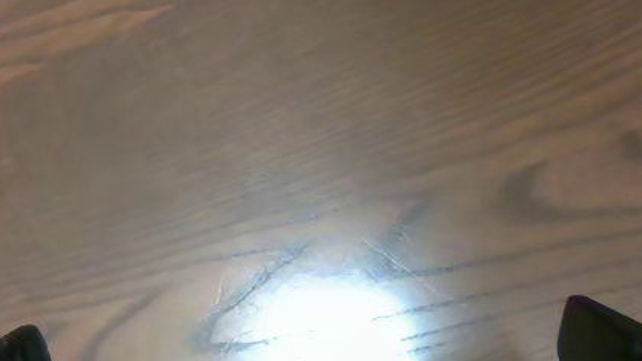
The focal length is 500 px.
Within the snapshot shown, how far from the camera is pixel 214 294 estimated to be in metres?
0.350

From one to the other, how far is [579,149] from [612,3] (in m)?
0.090

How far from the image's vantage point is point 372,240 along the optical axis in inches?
13.31

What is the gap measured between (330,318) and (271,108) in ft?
0.491

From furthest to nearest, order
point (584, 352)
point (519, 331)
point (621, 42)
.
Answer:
1. point (519, 331)
2. point (621, 42)
3. point (584, 352)

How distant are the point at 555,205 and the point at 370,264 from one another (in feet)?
0.405

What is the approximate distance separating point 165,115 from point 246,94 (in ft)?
0.195

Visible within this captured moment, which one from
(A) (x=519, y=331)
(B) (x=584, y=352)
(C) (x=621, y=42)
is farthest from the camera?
(A) (x=519, y=331)

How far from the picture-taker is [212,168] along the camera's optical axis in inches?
13.40

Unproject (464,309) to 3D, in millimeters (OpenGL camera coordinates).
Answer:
(95, -86, -339)

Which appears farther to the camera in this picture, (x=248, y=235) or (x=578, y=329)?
(x=248, y=235)

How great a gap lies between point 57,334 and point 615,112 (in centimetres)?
41.4

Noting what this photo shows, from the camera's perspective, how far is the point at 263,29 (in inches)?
12.90

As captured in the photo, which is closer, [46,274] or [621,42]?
[621,42]

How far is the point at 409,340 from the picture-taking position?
1.128ft

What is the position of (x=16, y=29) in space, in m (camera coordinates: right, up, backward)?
(-0.218, 0.108, -0.338)

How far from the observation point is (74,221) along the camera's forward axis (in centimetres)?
35.1

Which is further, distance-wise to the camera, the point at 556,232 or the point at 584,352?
the point at 556,232

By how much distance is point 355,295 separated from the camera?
1.125 feet

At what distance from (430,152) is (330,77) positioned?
8.2 centimetres

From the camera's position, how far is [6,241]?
357 millimetres

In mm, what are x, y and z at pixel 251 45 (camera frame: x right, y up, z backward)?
(-47, 90, -329)

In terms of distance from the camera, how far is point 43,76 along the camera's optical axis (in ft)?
1.118
